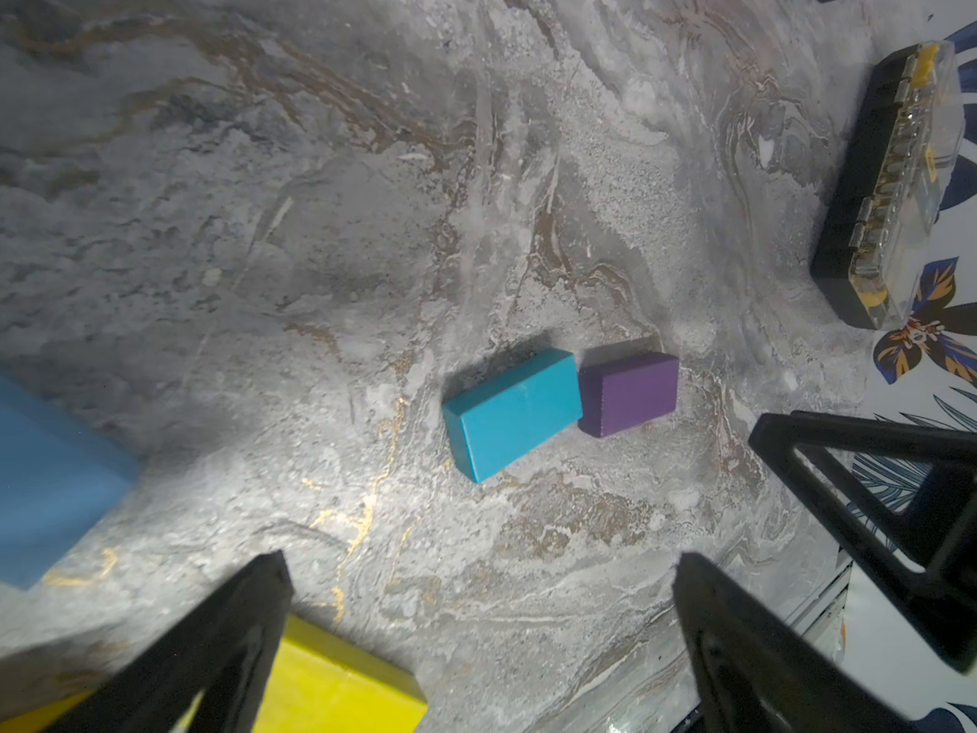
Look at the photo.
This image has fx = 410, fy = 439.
What would a ruler say the teal block at (512,413) is, lengthwise?

6.1 cm or so.

Teleop here, how wide is the teal block at (512,413) so I can set the jaws?

Maybe 3.2 cm.

